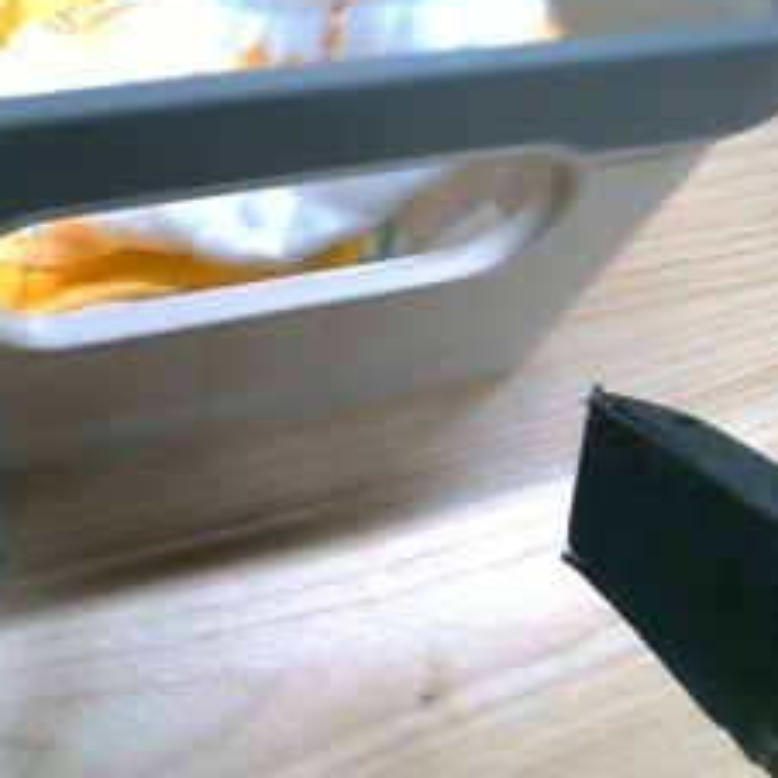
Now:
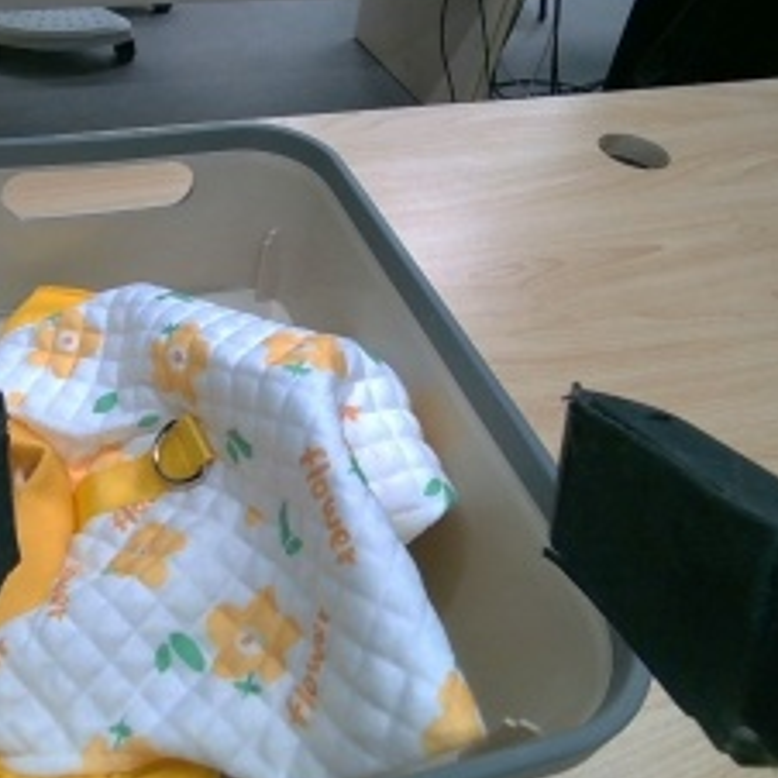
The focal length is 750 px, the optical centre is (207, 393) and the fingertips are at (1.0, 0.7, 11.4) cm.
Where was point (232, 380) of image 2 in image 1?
out of view
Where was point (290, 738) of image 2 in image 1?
[287, 195]
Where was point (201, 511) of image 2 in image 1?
out of view
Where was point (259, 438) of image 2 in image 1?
out of view
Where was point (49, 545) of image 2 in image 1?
out of view
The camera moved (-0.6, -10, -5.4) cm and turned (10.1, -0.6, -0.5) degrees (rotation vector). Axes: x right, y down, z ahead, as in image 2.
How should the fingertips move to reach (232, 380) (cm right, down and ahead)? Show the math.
Match in image 1: out of view, so can't triangulate
Estimated depth ~ 22.9 cm
Right of the camera = (x - centre x) * depth / focal length = (232 - 207) * 22.9 / 750 = 0.8 cm
Down from the camera = (y - centre y) * depth / focal length = (380 - 393) * 22.9 / 750 = -0.4 cm
From the fingertips = (right, down, depth) - fingertips = (0.8, -0.4, 22.9) - (1.0, 0.7, 11.4) = (-0.2, -1.1, 11.5) cm
Between the fingers? no
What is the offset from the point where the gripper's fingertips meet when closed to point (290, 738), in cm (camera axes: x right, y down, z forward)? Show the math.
Match in image 1: (287, 195)
Lens distortion: small
Without the rotation = (287, 195) rotated by (-10.1, 0.6, 0.5) degrees = (294, 332)
Disparity in y = 332 - 738 = -406 px
Pixels from centre = 332 - 393 = -61 px
Depth = (focal length * move down - pixels from centre * move ahead) / disparity = (750 * (-10) - (-61) * (-5.4)) / (-406) = (-7500 - 329.4) / (-406) = -7829.4 / (-406) = 19.3 cm
Right of the camera = (x - centre x) * depth / focal length = (290 - 207) * 19.3 / 750 = 2.1 cm
Down from the camera = (y - centre y) * depth / focal length = (738 - 393) * 19.3 / 750 = 8.9 cm
From the fingertips = (right, down, depth) - fingertips = (2.1, 8.9, 19.3) - (1.0, 0.7, 11.4) = (1.1, 8.2, 7.9) cm
Between the fingers? no
